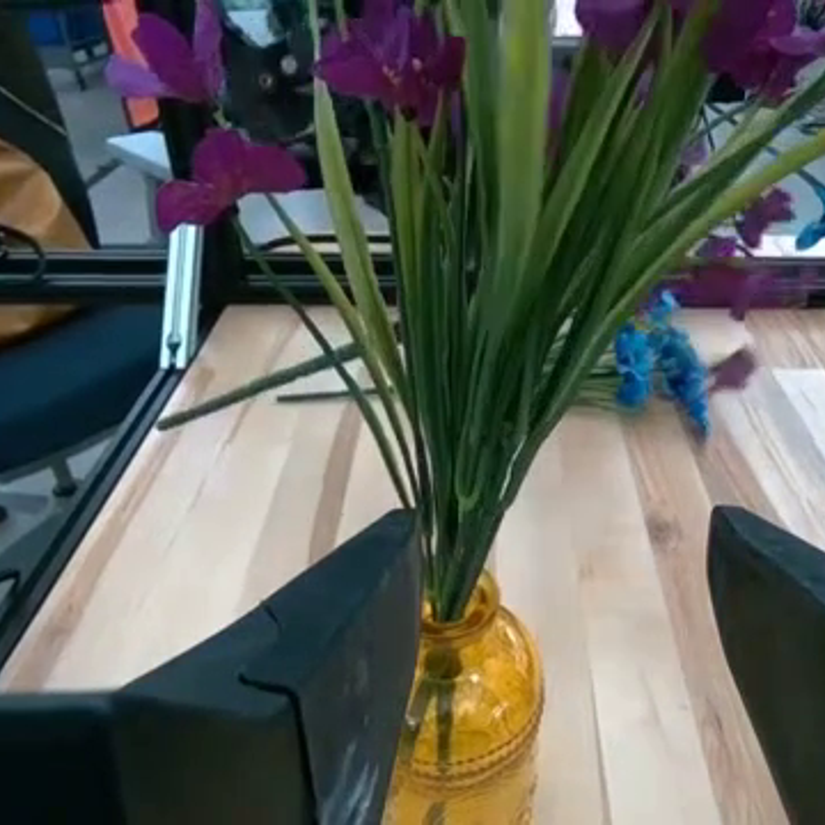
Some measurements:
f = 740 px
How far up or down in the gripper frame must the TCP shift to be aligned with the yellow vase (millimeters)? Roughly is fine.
down by 113 mm
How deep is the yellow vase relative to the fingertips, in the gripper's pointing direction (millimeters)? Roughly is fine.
about 81 mm
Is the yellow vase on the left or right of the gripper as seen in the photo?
left
